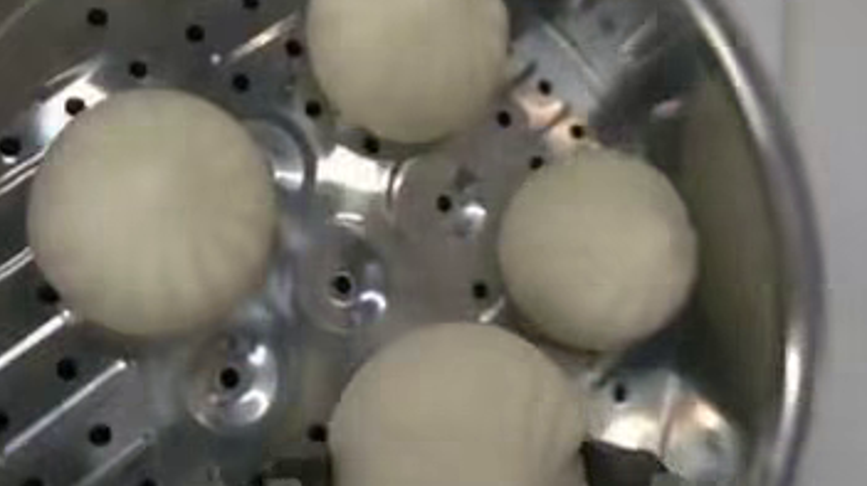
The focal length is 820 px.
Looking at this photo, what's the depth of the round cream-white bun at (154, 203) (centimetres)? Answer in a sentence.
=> The camera sees the round cream-white bun at (154, 203) at a depth of 23.1 centimetres.
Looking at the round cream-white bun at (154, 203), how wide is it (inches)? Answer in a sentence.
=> The real width of the round cream-white bun at (154, 203) is roughly 2.8 inches.
